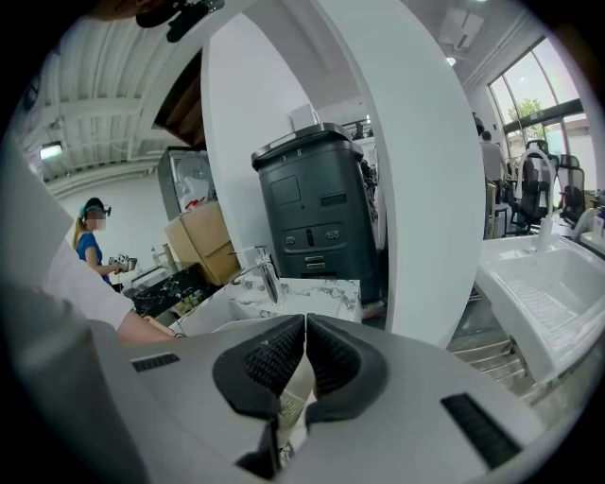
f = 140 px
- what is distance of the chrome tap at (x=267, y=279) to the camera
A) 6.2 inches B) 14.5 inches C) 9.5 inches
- B)
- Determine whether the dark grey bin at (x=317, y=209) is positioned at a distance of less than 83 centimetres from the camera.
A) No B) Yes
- B)
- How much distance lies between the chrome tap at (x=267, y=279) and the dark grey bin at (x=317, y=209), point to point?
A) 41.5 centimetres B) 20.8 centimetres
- A)
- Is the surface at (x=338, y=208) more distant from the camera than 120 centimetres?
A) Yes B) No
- B)
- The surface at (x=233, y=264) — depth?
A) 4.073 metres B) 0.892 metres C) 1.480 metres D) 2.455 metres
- B)
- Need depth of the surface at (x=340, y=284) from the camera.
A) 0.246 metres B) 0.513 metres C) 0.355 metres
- C)
